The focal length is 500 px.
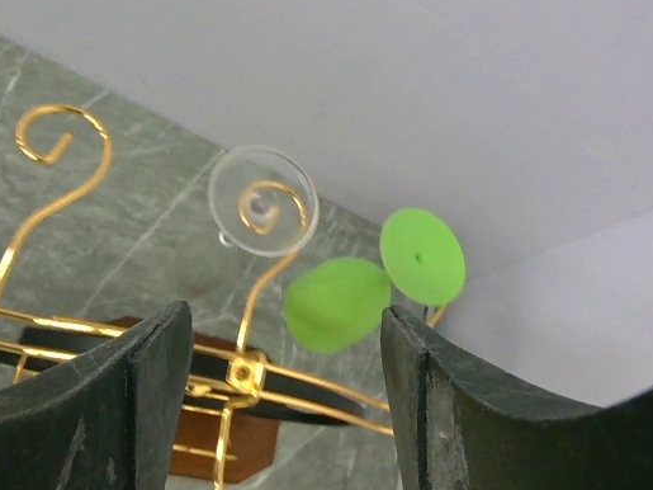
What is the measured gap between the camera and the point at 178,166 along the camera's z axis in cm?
58.4

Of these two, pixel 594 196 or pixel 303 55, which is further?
pixel 594 196

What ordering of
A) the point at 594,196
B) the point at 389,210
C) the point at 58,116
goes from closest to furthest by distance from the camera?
the point at 594,196, the point at 58,116, the point at 389,210

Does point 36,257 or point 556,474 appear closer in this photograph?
point 556,474

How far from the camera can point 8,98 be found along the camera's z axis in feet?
1.708

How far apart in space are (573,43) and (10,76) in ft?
1.813

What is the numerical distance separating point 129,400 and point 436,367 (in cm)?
6.0

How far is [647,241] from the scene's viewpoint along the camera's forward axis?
0.482 m

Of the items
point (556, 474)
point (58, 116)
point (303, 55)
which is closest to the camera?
point (556, 474)

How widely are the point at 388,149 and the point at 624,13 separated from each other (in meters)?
0.247

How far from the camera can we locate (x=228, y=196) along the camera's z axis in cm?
30.1

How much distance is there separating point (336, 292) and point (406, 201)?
226 mm

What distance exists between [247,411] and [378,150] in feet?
1.008

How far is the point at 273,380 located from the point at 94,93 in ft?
1.522

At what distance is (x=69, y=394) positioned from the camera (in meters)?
0.077

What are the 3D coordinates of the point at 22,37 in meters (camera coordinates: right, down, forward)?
(-0.335, -0.228, 0.534)

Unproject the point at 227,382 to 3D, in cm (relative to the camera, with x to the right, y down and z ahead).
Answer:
(-4.9, 6.8, 24.2)

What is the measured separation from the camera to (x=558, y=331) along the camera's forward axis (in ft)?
1.732

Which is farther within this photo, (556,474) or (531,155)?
(531,155)

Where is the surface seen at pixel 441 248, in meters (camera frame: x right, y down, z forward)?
(0.086, 0.003, 0.378)

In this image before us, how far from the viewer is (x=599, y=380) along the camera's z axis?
1.518ft

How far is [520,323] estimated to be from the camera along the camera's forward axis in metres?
0.582

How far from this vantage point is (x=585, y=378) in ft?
1.565
